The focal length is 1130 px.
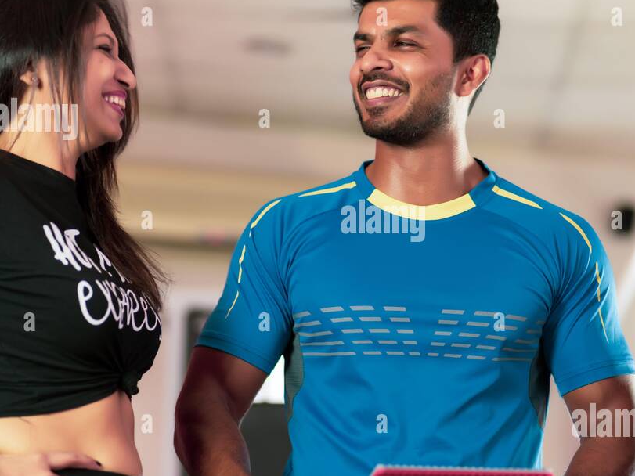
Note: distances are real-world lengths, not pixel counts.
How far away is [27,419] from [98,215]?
0.42 m

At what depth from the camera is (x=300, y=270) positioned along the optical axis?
6.32ft

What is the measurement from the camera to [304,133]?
665cm

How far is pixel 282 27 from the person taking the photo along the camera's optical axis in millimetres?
5207

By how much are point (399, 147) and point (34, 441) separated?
88 cm

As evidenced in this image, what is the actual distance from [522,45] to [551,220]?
11.1ft

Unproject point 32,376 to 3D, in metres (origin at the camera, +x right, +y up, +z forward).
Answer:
(-0.38, -0.18, 1.52)

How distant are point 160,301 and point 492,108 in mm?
4531

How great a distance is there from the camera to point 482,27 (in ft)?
7.12

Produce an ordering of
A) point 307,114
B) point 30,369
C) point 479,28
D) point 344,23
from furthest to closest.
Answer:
point 307,114
point 344,23
point 479,28
point 30,369

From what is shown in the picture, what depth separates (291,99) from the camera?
20.3 feet

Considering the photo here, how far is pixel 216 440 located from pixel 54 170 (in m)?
0.50

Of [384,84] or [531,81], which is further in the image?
[531,81]

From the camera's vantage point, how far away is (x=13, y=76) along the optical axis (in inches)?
67.2

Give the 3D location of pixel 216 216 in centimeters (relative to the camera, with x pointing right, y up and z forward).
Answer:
(-57, 12, 645)

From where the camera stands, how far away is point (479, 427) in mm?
1786

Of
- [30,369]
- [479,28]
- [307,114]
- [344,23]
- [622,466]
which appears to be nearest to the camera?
[30,369]

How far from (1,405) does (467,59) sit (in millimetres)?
1099

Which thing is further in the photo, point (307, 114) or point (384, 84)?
point (307, 114)

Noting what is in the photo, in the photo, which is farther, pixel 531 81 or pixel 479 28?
pixel 531 81

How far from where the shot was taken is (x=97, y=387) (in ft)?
5.21

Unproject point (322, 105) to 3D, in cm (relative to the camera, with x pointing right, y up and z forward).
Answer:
(3, 73, 626)

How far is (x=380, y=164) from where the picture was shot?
2.08 meters
